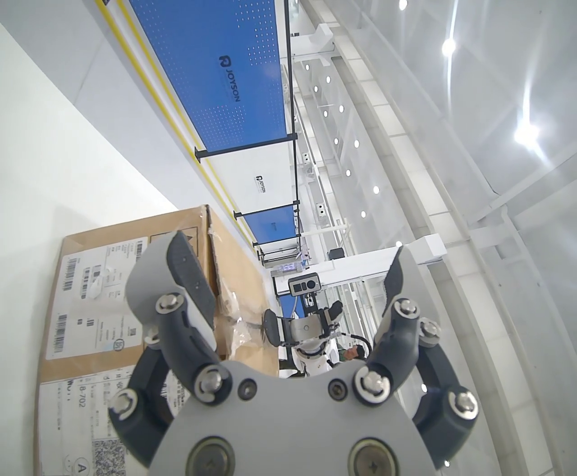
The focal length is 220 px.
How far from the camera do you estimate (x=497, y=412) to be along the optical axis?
4.414m

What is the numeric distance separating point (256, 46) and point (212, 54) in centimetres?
33.9

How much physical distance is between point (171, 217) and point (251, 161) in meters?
2.626

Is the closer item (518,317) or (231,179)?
(231,179)

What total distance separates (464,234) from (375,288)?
3152 millimetres

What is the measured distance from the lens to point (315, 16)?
6785 mm

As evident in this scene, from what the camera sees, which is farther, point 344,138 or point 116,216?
point 344,138

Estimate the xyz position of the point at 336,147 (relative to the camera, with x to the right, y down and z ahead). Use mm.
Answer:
(1499, -3168, 7464)

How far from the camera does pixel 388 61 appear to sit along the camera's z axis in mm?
5705

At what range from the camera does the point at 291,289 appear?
44.8cm

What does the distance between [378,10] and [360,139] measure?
3.377 meters

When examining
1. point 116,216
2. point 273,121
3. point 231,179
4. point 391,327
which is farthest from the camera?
point 231,179

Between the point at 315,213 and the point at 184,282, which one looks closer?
the point at 184,282

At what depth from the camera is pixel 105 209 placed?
28.7cm

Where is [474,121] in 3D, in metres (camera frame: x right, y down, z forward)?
(3.781, -2.458, 4.233)

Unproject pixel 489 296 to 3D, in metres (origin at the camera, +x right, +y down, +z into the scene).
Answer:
(4.552, 1.362, 4.769)

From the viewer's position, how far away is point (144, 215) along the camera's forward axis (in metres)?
0.369

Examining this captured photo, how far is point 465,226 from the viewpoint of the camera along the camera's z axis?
503.8 centimetres

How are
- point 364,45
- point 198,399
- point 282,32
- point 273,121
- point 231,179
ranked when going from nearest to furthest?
1. point 198,399
2. point 282,32
3. point 273,121
4. point 231,179
5. point 364,45

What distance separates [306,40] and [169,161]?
722.9 cm

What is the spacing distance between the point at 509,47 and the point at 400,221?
4235 mm

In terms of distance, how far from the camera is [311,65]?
287.05 inches

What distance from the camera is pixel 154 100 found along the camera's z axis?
1.603m
